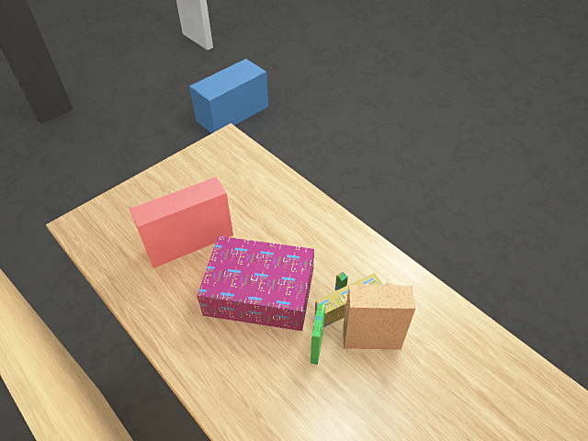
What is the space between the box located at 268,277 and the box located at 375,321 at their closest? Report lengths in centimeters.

8.1

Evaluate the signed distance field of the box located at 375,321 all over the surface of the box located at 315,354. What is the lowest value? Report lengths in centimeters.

4.0

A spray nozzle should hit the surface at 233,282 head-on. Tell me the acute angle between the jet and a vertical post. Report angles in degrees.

0

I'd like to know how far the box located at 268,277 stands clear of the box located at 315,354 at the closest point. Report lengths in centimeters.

2.8

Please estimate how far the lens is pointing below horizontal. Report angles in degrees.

50

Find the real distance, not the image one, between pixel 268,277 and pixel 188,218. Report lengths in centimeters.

22.1

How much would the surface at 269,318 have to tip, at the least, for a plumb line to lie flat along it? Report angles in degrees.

0

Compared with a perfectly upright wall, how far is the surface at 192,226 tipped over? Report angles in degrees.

0

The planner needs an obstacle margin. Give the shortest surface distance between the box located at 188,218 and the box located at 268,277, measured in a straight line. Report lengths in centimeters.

4.7

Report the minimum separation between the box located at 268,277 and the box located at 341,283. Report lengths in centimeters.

5.4

